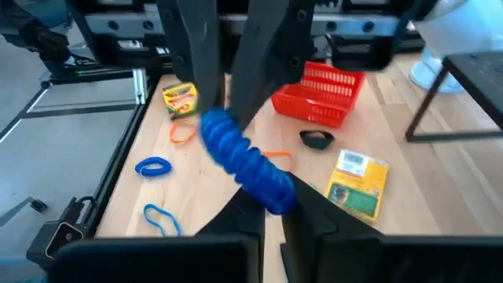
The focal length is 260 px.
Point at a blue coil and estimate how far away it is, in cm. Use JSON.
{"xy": [268, 184], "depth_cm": 8.0}
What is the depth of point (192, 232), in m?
0.35
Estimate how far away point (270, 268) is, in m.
0.31
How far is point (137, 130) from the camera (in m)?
0.52
